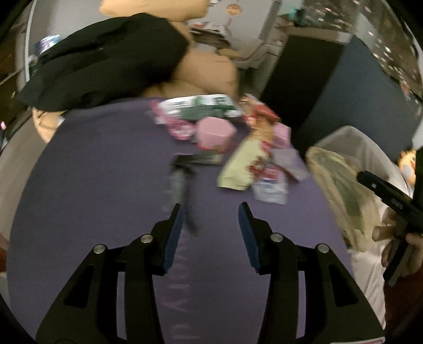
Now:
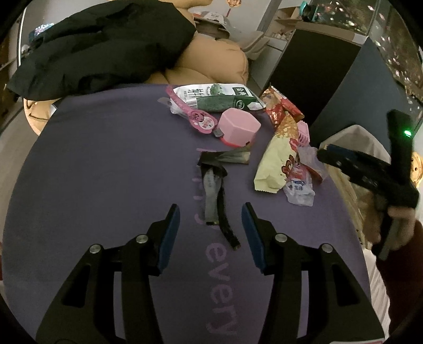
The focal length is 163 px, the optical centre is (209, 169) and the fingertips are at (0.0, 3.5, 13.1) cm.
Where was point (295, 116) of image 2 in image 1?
[272, 120]
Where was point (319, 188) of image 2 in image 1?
[296, 187]
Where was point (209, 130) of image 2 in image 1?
[186, 137]
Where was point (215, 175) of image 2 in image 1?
[186, 175]
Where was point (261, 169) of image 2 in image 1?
[226, 169]
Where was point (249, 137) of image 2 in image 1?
[221, 141]
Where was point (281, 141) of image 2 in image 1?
[250, 143]
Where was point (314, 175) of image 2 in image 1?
[290, 175]
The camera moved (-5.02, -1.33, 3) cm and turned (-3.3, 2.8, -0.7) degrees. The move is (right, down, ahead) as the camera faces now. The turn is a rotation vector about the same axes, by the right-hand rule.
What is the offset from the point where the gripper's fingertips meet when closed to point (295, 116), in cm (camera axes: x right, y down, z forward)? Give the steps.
Same point in image 1: (272, 120)
Lens distortion: too large to triangulate
Depth by eye ≈ 25.0 cm
Right of the camera ≈ 15.4 cm
Down from the camera ≈ -9.5 cm
From the fingertips = (right, down, depth) − fingertips = (15.4, -9.5, 25.0) − (0.0, 3.5, 13.1) = (15.4, -13.0, 11.9) cm
Between the fingers? no
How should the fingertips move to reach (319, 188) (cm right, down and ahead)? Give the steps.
Same point in image 1: (296, 187)
Lens distortion: too large to triangulate
Depth by eye ≈ 23.2 cm
Right of the camera ≈ 18.9 cm
Down from the camera ≈ 3.4 cm
From the fingertips = (right, down, depth) − fingertips = (18.9, 3.4, 23.2) − (0.0, 3.5, 13.1) = (18.9, -0.1, 10.1) cm
Between the fingers? no
